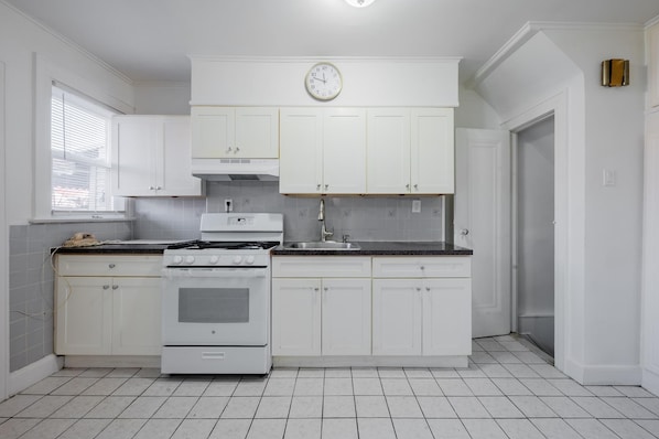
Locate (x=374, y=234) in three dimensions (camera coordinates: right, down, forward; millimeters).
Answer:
(438, 145, 3097)

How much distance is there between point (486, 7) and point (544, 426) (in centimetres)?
257

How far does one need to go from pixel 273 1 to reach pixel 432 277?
220 cm

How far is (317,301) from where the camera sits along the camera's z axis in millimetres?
2436

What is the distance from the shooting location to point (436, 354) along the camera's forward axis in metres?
2.42

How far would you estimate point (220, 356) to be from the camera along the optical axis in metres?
2.32

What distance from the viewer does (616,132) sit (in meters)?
2.21

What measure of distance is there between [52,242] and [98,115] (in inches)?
49.2

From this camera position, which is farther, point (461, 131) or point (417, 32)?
point (461, 131)

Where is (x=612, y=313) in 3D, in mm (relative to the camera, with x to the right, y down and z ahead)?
(2006, 668, 2229)

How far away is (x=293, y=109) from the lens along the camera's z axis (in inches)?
106

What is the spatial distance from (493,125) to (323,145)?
1851 millimetres

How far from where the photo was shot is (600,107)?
7.26 feet

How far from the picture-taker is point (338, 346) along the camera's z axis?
243 centimetres

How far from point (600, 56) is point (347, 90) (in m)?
1.84

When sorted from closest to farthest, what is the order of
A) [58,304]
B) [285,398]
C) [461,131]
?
[285,398] → [58,304] → [461,131]

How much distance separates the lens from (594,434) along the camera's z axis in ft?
5.67

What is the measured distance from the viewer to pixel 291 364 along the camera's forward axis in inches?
97.7

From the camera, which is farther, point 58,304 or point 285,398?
point 58,304

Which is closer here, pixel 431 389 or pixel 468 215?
pixel 431 389

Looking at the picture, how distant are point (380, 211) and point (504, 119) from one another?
1.57 m

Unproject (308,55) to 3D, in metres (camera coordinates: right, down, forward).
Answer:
(-0.18, -1.37, 2.65)

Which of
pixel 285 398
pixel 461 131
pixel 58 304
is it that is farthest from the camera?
pixel 461 131
